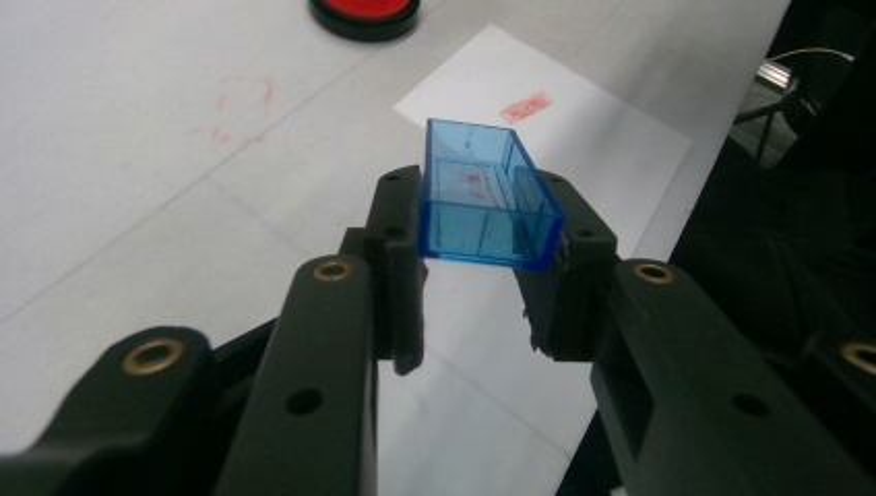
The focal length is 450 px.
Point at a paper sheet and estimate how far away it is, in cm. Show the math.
Pixel: (593, 141)
Edge pixels: (446, 62), (659, 200)
Size in pixels = sqrt((659 - 446)^2 + (200 - 62)^2) = 254 px
True size: about 14.6 cm
Depth = focal length * true size / size in pixels = 450 * 14.6 / 254 = 25.9 cm
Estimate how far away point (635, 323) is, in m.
0.071
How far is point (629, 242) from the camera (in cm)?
22.5
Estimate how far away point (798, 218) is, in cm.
27.9
